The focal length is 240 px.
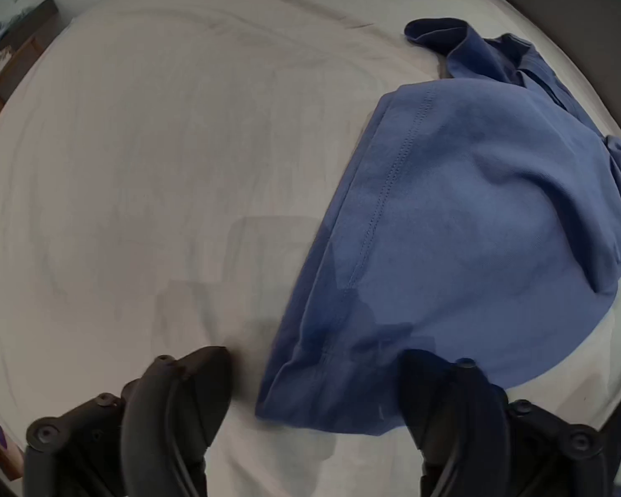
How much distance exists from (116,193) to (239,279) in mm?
95

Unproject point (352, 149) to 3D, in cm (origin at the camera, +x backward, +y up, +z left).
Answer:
(-11.8, 5.3, -2.2)

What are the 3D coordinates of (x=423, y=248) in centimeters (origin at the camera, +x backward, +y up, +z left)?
(-10.6, 0.0, -5.4)

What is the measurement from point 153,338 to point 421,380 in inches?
5.12

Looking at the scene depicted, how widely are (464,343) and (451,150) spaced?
102 millimetres

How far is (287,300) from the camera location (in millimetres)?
108

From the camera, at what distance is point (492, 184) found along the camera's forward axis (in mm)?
103

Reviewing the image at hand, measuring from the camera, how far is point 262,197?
0.112m

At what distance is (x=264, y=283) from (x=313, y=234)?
0.107 feet

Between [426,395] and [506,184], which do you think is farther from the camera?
[506,184]

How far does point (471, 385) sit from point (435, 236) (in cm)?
7.1

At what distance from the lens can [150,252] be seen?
10.6 cm

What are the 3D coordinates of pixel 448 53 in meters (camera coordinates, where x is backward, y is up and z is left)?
(-0.136, 0.170, -0.120)

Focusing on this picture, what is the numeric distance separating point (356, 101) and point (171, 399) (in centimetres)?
16.5

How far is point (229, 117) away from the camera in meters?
0.119

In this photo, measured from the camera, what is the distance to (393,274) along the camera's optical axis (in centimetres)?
10.6

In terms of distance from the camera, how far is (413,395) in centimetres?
8.6

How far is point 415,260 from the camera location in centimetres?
10.6

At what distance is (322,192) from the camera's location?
11.3cm
